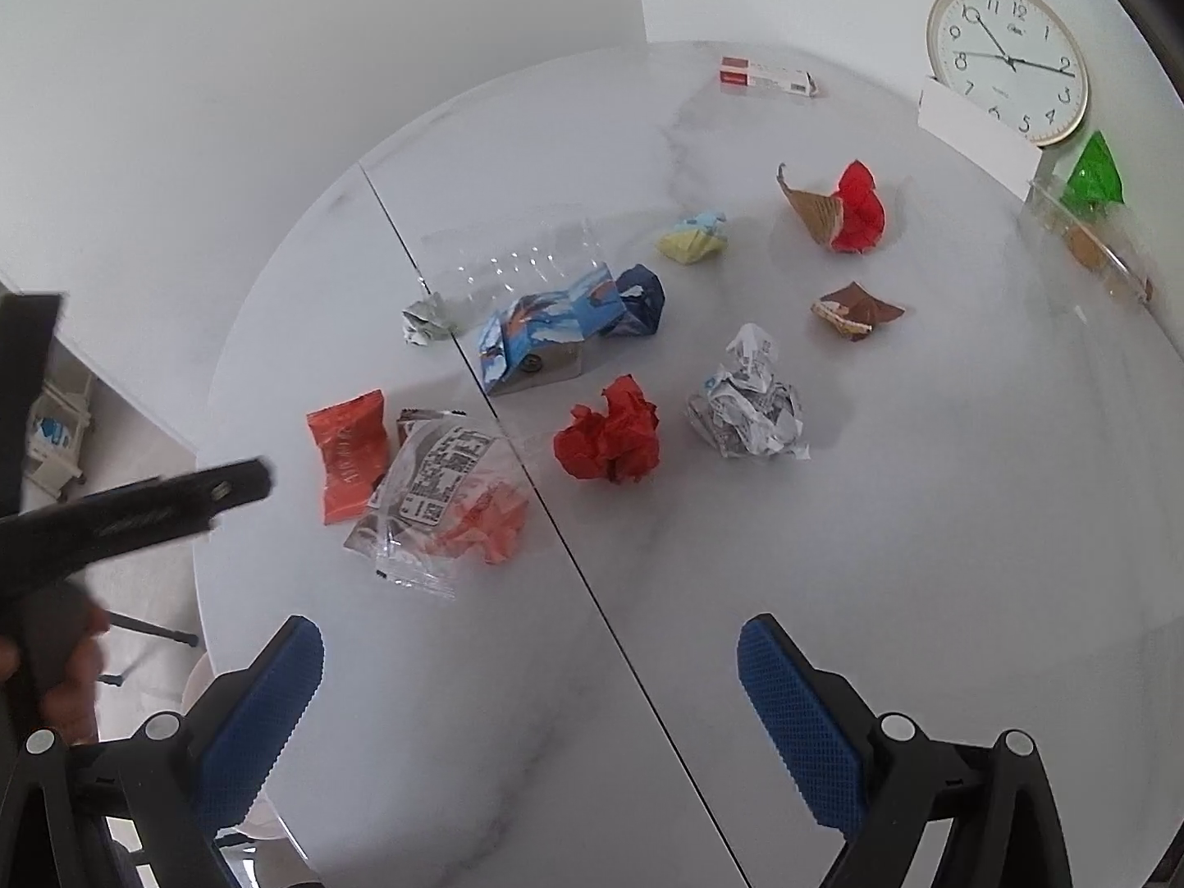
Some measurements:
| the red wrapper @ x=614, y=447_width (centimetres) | 5.2 |
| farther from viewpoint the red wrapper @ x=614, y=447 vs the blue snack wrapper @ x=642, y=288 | blue snack wrapper |
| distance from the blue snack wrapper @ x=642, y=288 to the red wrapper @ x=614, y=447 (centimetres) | 11.2 |
